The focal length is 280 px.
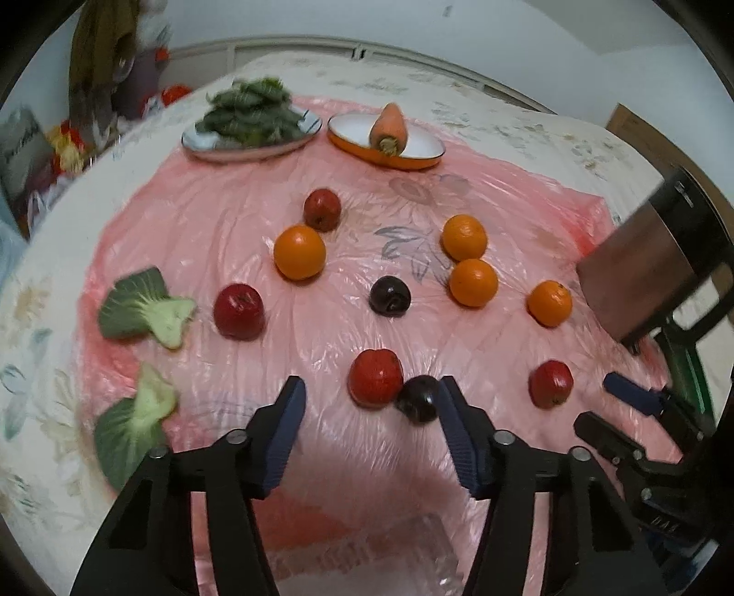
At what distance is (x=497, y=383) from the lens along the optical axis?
0.177m

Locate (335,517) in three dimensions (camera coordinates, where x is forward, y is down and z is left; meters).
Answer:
(0.119, 0.110, 0.017)

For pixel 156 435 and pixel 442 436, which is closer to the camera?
pixel 156 435

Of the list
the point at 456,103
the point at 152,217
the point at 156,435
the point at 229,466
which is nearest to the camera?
the point at 229,466

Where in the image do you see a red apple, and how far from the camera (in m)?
[375, 378], 0.146 m

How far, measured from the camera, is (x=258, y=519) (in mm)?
109

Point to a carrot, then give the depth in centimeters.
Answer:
[389,128], 29.0 centimeters

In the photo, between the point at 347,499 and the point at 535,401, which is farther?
the point at 535,401

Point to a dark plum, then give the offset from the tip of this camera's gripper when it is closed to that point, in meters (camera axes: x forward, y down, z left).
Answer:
[417,398], offset (0.022, 0.016, -0.028)

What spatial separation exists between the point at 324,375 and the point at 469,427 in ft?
0.319

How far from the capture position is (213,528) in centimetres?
4.1

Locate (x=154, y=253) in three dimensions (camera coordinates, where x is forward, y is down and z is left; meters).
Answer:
(0.166, -0.043, 0.163)

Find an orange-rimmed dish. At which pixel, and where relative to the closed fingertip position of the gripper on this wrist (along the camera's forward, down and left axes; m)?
(424, 153), offset (0.211, -0.250, -0.078)

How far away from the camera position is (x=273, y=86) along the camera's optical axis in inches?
9.35

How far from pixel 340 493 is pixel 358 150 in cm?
34.2

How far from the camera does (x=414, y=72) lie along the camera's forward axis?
2.873ft

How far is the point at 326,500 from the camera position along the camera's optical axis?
0.404 ft

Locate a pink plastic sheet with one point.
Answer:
[220,220]

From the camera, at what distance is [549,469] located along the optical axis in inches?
2.42

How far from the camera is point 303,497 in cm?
12.2

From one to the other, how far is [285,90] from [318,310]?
0.292 metres

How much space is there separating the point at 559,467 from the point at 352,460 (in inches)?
4.22
